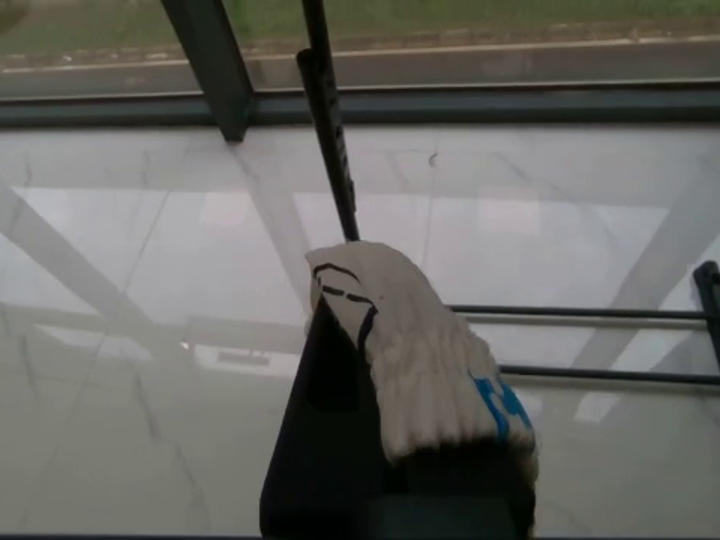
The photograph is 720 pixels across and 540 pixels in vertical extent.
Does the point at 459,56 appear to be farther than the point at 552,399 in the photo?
Yes

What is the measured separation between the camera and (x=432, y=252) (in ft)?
4.231

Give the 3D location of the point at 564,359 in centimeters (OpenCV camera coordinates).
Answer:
(44.8, 19.7, 111.0)

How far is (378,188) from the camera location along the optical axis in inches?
55.91

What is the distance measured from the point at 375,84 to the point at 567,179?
627 mm

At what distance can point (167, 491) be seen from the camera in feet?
3.436

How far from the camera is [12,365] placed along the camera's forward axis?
1253 mm

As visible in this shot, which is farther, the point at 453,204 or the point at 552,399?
the point at 453,204

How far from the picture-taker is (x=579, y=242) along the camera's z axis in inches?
49.42

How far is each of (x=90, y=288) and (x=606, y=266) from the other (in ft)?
4.524

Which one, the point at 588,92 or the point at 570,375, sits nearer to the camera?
the point at 570,375

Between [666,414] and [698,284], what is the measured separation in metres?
0.323

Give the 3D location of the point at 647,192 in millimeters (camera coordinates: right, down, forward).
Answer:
(735, -199, 1309)

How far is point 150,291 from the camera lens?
1327mm

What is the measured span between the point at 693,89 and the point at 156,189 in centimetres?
158.5

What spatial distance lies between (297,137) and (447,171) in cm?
49.6

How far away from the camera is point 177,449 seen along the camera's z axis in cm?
109.4

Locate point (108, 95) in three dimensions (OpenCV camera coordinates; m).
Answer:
(-0.890, -0.620, 1.657)

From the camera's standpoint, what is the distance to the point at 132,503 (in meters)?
1.040

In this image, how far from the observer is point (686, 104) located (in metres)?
1.368

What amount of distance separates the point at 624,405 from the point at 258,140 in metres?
1.250
